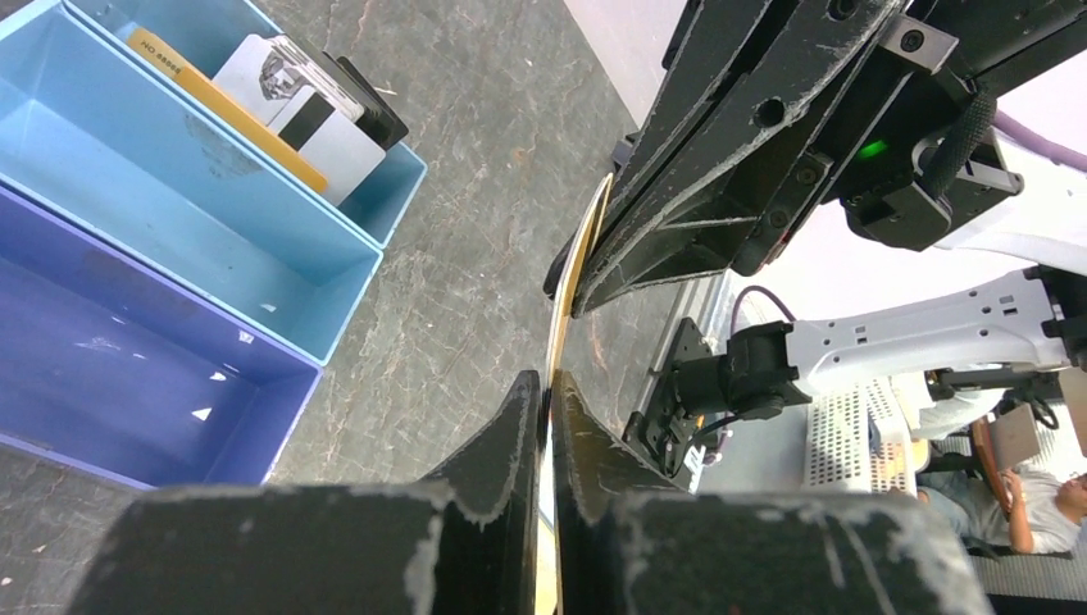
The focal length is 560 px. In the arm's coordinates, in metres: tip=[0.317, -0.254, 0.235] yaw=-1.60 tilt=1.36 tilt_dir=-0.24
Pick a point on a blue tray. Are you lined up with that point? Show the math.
Blue tray: pixel (114, 154)
Spot straight below the gripper: (252, 458)
Offset right in the image ≈ -0.096 m
Offset up in the image ≈ 0.141 m
Image right, in the arm's axes = (cos(yaw), sin(yaw)) = (cos(-1.60), sin(-1.60)) = (-0.029, -1.000)
Image up, in the arm's axes = (-sin(yaw), cos(yaw)) = (1.000, -0.029)
Move = offset right × image right + offset up × image up = -0.096 × (-0.029, -1.000) + 0.141 × (1.000, -0.029) = (0.144, 0.092) m
Goal = tip + move = (0.317, -0.254) + (0.144, 0.092) = (0.461, -0.162) m
Length of the move = √(0.144² + 0.092²) = 0.171 m
Lined up (within 0.02 m)? 0.171 ≥ 0.02, so no
